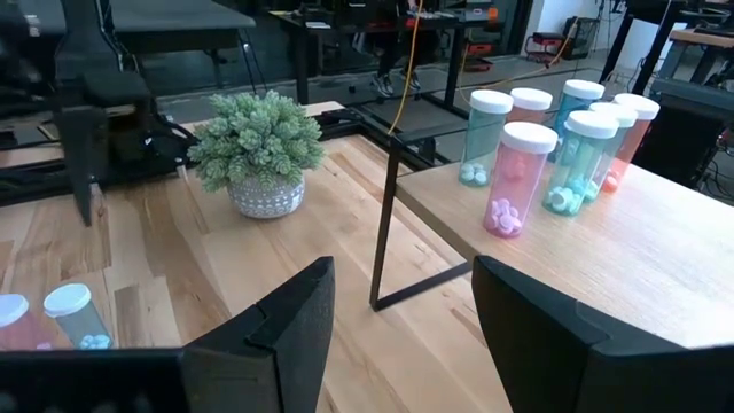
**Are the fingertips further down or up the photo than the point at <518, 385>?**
Up.

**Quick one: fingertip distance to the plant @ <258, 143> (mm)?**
319 mm.

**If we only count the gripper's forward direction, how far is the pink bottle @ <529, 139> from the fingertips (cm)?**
8.3 cm.

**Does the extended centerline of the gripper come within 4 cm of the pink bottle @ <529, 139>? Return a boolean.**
False

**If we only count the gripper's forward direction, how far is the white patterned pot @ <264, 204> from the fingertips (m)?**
0.310 m.

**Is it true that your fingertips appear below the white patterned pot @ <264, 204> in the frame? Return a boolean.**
True.

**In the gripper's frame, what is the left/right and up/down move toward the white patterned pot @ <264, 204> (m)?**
Left: 0.140 m and down: 0.094 m.

